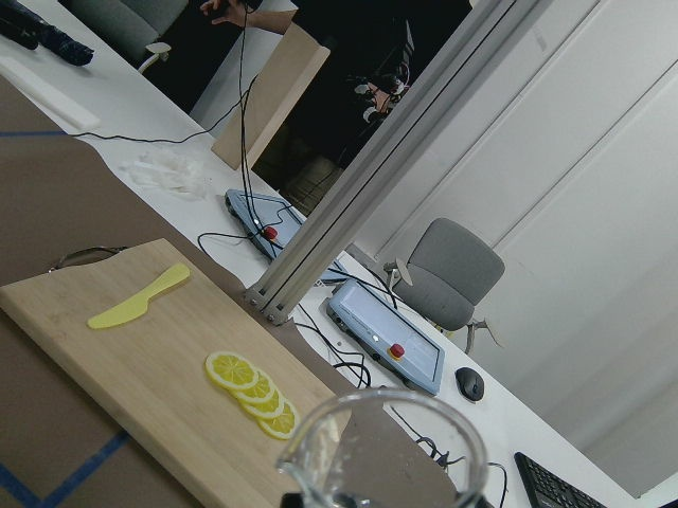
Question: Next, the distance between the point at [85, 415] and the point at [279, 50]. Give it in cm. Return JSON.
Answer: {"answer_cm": 103.7}

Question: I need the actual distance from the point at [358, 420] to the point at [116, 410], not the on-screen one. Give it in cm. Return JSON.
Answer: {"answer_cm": 25.5}

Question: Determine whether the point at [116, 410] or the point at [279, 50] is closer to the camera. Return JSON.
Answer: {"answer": "point at [116, 410]"}

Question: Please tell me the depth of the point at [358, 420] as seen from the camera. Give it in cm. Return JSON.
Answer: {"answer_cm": 27.1}

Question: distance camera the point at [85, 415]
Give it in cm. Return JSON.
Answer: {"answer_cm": 41.1}

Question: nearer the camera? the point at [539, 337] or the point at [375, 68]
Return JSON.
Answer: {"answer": "point at [375, 68]"}

